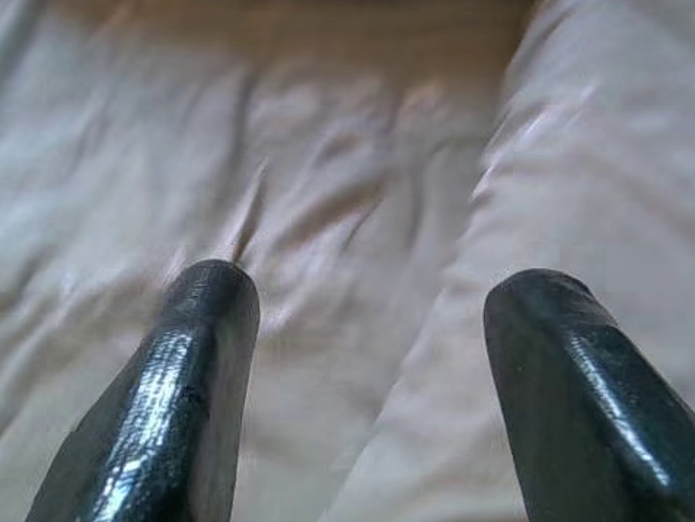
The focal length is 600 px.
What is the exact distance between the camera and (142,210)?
435 millimetres

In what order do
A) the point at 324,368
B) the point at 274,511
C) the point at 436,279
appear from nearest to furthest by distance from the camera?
the point at 274,511 < the point at 324,368 < the point at 436,279

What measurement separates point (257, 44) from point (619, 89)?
1.071ft

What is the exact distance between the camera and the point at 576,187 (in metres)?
0.348

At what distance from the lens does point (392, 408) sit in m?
0.322

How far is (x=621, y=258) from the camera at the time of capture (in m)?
0.313

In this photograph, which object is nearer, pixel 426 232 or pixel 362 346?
pixel 362 346

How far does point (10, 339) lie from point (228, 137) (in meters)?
0.227

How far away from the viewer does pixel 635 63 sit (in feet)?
1.393

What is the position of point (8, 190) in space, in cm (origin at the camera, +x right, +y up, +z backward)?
(-25.7, 5.3, -43.5)

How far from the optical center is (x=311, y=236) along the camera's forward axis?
0.436 metres

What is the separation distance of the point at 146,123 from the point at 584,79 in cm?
34.5

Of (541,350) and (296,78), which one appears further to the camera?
(296,78)

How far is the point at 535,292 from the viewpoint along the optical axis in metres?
0.093

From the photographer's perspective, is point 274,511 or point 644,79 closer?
point 274,511

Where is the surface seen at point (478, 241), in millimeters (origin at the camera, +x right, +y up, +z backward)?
(78, 12, -357)

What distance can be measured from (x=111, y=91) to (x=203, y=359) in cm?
50.4

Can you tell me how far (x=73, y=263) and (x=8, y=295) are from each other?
0.046 metres

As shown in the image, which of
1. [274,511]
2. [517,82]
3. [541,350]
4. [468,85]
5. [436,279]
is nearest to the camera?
[541,350]

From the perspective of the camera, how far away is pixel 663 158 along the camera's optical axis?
364 mm

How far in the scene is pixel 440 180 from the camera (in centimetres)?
48.8

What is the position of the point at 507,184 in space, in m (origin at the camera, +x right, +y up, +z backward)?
(0.101, 0.048, -0.376)

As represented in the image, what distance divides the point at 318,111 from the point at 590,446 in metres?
0.480
